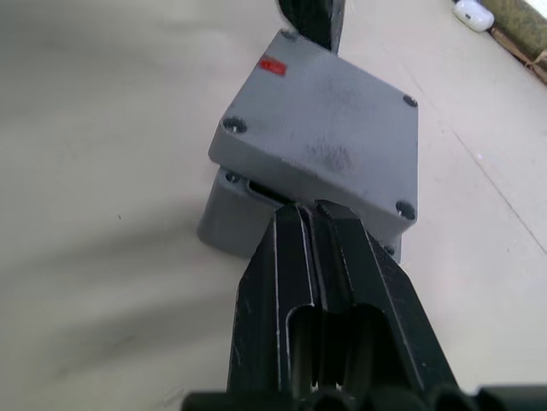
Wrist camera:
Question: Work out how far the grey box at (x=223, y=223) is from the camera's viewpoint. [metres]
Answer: 0.120 metres.

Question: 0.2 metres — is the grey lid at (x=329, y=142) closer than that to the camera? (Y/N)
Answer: Y.

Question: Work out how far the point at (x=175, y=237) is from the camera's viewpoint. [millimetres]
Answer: 120 millimetres.

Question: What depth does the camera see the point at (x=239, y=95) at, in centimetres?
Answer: 11.5 centimetres.

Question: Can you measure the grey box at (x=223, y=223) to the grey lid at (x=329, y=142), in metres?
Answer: 0.047 metres.

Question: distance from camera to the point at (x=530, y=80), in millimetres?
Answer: 395 millimetres.

